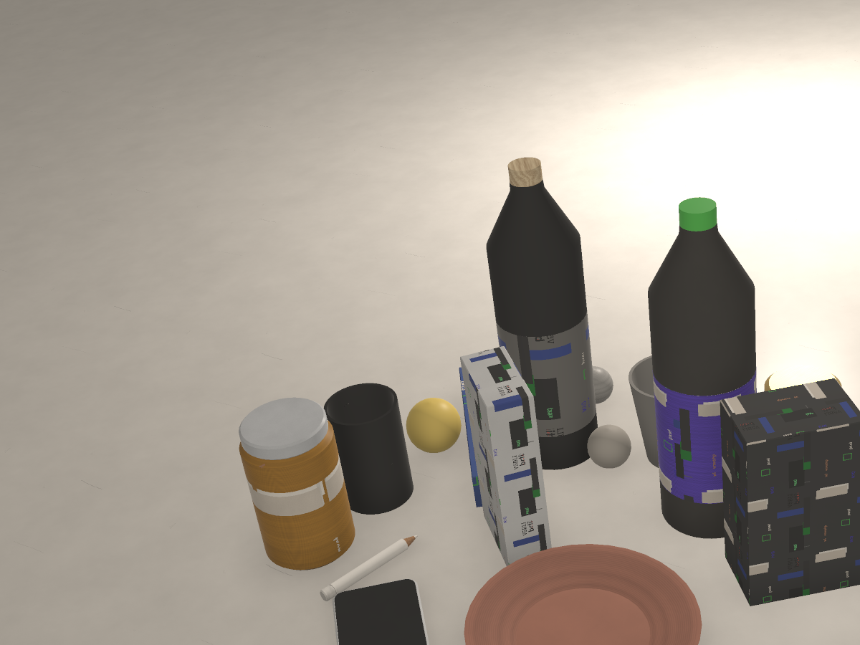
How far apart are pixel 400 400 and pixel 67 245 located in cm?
73.1

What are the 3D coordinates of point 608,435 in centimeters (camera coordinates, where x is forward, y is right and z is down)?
(124.8, 17.3, 10.9)

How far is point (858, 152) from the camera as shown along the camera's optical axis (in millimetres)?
1811

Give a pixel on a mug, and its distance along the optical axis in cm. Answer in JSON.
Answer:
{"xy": [370, 447], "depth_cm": 122.0}

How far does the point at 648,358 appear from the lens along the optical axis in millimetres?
1260

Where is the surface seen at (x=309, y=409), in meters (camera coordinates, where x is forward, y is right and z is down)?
(1.173, -0.110, 0.079)

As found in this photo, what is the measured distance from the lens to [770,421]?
3.337ft

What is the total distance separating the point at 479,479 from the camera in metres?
1.202

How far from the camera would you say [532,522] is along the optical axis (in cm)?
113.5

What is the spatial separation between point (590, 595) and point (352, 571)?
0.713 feet

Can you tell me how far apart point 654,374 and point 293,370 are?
0.532m

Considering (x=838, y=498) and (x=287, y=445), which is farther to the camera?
(x=287, y=445)

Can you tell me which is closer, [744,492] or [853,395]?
[744,492]

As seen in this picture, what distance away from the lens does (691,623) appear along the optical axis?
1051 millimetres

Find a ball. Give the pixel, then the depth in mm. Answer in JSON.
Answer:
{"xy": [609, 446], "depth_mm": 1244}

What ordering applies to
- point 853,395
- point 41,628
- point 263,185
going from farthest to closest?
point 263,185, point 853,395, point 41,628

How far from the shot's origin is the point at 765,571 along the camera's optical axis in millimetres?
1064

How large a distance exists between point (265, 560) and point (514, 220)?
1.303 ft

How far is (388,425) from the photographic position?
1.220 metres
